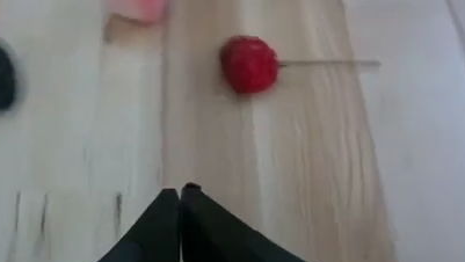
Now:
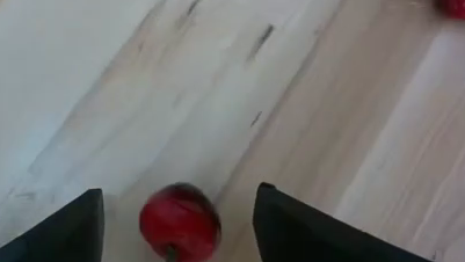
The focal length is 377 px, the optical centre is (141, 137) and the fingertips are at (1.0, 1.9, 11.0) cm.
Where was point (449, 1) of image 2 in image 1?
[240, 85]
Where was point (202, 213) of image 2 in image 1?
out of view
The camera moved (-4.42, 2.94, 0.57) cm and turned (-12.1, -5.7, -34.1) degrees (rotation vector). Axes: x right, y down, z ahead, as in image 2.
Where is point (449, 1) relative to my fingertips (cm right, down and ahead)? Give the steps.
In image 1: (240, 85)
Lens distortion: small
Without the rotation = (240, 85) rotated by (12.1, 5.7, 34.1) degrees = (321, 84)
Disparity in x = 321 - 449 = -128 px
Pixels from centre = 321 - 141 = 180 px
Depth = (focal length × move right - pixels from centre × move ahead) / disparity = (377 × (-4.42) - 180 × 0.57) / (-128) = (-1666.34 - 102.6) / (-128) = -1768.94 / (-128) = 13.8 cm
Right of the camera ≈ 11.4 cm
Down from the camera ≈ -5.1 cm
From the fingertips = (right, down, depth) - fingertips = (11.4, -5.1, 13.8) - (1.0, 1.9, 11.0) = (10.4, -7.0, 2.8) cm
If I closed now, would that point be between the fingertips? no
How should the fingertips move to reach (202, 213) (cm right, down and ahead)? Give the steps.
In image 1: out of view, so can't triangulate
Estimated depth ≈ 11.5 cm
Right of the camera = (x - centre x) × depth / focal length = (202 - 141) × 11.5 / 377 = 1.9 cm
Down from the camera = (y - centre y) × depth / focal length = (213 - 137) × 11.5 / 377 = 2.3 cm
From the fingertips = (right, down, depth) - fingertips = (1.9, 2.3, 11.5) - (1.0, 1.9, 11.0) = (0.9, 0.4, 0.5) cm
If I closed now, would that point be between the fingertips? yes
